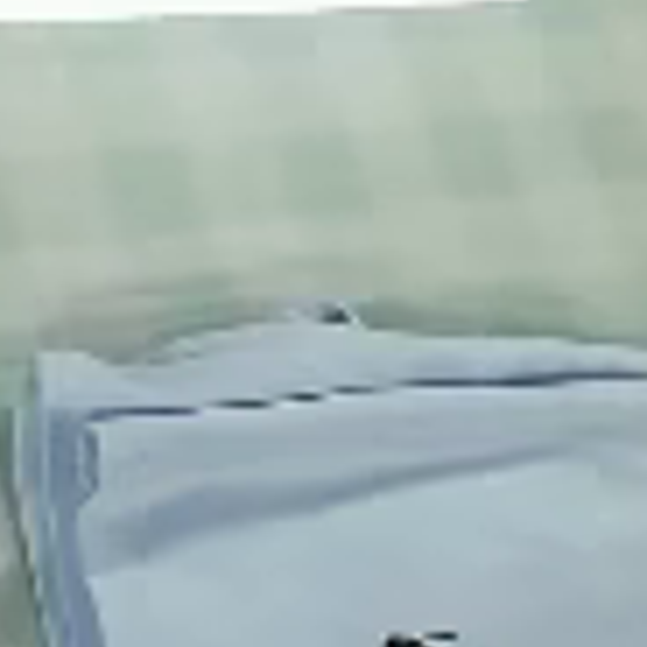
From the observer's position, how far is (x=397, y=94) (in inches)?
28.67

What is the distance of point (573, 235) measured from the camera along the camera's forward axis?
0.74m

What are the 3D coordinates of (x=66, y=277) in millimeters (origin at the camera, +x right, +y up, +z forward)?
(-95, 17, 622)

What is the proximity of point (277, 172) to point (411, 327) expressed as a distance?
0.08 metres

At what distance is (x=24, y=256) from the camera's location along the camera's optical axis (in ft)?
2.03

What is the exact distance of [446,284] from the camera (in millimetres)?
696

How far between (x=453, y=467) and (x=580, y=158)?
17.9cm

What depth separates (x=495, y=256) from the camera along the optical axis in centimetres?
71.3

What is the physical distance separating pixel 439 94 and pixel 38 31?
0.583 ft

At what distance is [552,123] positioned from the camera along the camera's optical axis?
0.76 m

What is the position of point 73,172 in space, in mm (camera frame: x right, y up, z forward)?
(-95, 58, 643)

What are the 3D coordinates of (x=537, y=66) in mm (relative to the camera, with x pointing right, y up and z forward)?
(95, 114, 771)

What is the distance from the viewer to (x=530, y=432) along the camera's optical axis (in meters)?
0.67

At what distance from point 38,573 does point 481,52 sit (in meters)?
0.33

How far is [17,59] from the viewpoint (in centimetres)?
65.4

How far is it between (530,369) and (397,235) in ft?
0.25

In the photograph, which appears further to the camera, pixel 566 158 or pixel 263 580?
pixel 566 158

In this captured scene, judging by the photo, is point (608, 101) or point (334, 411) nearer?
point (334, 411)

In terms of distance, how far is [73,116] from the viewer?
0.65 m

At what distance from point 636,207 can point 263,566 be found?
0.26m
